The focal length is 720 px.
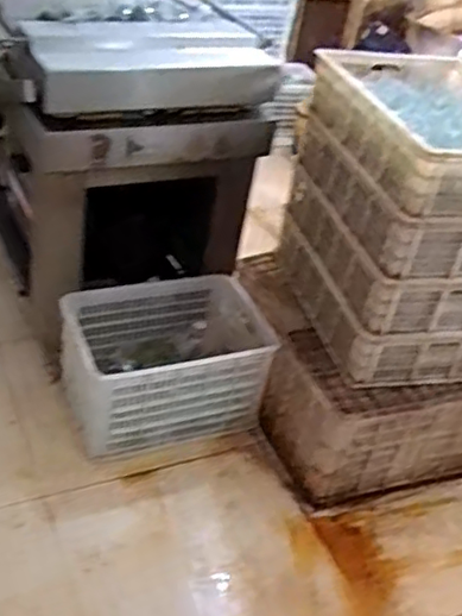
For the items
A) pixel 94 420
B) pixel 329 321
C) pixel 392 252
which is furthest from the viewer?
pixel 329 321

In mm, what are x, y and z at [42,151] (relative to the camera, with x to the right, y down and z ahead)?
(-429, -355, 1590)

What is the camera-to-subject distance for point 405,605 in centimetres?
165.0

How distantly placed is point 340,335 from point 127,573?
74.7 centimetres

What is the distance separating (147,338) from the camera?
2.03 m

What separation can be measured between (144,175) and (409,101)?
26.48 inches

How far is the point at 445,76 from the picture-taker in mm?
2037

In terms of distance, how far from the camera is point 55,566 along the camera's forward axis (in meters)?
1.58

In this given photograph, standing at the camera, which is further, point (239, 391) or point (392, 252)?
point (239, 391)

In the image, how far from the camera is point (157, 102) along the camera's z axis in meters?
1.68

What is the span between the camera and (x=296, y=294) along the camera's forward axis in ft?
6.55

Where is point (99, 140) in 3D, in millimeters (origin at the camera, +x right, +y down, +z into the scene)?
(-306, -387, 1630)

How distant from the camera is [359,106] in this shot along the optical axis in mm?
1711

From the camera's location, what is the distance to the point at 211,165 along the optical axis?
1.86 m

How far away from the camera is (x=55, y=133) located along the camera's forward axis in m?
1.57

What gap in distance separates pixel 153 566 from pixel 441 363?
82.6 cm

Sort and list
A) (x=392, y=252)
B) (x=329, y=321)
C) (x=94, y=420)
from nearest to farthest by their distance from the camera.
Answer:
(x=392, y=252) < (x=94, y=420) < (x=329, y=321)

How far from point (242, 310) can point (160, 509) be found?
2.033 feet

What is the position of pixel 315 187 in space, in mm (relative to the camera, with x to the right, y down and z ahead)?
(222, -318, 1888)

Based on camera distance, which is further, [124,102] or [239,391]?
[239,391]

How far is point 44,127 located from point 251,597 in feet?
3.73

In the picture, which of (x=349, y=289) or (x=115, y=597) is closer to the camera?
(x=115, y=597)

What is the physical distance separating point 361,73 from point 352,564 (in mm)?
1244
